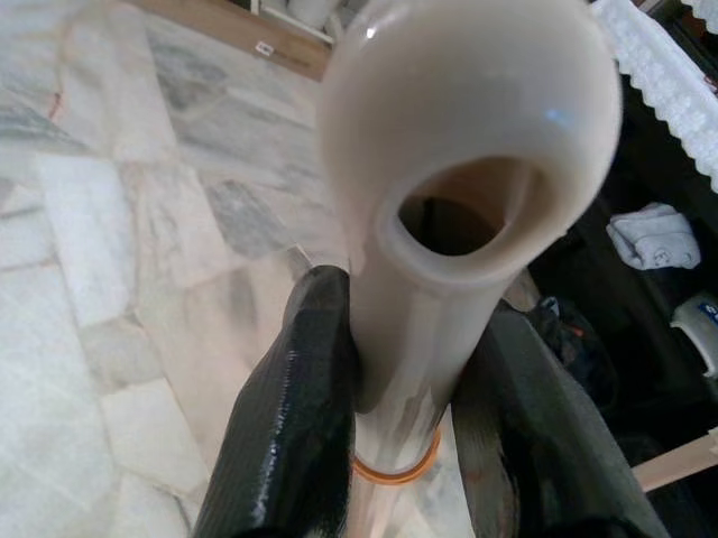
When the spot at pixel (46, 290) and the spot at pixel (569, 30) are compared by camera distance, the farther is the spot at pixel (46, 290).
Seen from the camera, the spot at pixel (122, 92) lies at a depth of 1.05 meters.
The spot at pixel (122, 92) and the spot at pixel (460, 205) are 1.21 meters apart.
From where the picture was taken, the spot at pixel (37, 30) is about 1.01 meters away.
